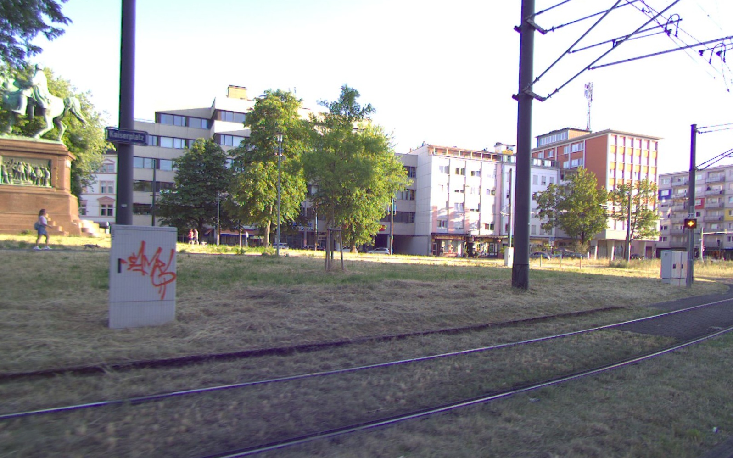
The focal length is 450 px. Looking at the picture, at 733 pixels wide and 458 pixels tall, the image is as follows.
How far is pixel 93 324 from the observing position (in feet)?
19.0

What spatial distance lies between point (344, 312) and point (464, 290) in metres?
4.04

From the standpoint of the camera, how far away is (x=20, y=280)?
861 centimetres

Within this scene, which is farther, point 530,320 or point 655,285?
point 655,285

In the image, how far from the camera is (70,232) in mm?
25551

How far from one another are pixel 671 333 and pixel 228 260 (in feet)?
41.0

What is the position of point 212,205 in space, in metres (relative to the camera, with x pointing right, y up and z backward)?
(-18.32, 2.70, -53.10)

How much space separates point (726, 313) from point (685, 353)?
552 centimetres

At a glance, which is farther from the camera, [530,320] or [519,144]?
[519,144]

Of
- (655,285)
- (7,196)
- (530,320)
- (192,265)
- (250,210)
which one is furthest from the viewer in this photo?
(250,210)

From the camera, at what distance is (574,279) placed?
14.6 m

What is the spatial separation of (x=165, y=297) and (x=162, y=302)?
0.27 ft

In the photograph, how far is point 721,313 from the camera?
10714 millimetres

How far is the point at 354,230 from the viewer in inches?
2165

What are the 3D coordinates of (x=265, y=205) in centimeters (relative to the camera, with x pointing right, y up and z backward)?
(-1034, 224, -4564)

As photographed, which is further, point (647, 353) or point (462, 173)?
point (462, 173)

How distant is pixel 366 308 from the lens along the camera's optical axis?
24.9 ft

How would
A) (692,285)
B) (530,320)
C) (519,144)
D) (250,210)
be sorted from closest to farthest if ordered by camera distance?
(530,320)
(519,144)
(692,285)
(250,210)

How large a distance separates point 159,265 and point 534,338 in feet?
18.6

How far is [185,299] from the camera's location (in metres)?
7.33

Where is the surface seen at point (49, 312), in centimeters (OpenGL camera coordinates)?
(-441, -111, -603)

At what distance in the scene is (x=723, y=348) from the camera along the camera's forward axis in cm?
673

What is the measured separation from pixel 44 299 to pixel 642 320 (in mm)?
10783
